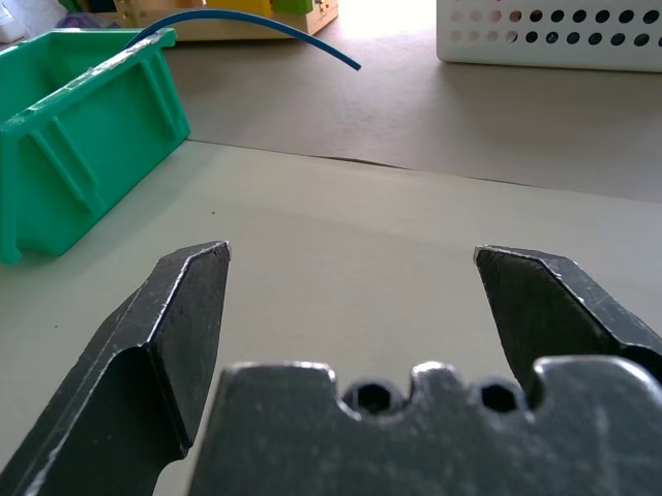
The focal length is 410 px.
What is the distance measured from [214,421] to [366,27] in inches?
19.77

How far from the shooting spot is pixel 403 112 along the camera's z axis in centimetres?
30.7

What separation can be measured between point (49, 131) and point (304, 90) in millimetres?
210

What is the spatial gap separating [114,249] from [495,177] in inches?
8.98

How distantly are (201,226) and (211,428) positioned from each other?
0.210m

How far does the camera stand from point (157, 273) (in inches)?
2.87

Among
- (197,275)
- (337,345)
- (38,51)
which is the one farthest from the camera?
(38,51)

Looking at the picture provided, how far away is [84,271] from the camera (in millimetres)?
232

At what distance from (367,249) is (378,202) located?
0.040 meters

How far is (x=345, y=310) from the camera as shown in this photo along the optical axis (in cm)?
17.9

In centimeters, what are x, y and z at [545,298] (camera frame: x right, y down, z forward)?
(4.1, 0.9, 7.3)

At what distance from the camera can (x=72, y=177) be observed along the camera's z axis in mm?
239

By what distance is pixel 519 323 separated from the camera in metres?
0.082

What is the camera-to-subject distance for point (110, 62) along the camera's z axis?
0.254 meters

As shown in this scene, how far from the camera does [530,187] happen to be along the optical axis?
0.724ft

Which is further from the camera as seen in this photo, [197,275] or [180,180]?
[180,180]

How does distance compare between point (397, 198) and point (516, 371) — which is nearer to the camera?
point (516, 371)

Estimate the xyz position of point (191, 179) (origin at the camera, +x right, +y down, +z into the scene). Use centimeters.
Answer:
(-9.1, -4.9, 28.7)

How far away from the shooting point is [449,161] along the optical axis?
251mm

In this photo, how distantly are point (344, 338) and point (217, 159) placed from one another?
0.625 ft

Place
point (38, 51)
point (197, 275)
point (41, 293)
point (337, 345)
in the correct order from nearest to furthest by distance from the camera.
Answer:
point (197, 275) → point (337, 345) → point (41, 293) → point (38, 51)

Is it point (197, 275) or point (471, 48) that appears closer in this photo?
point (197, 275)

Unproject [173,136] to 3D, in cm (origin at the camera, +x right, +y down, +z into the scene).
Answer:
(-11.4, -8.6, 31.4)
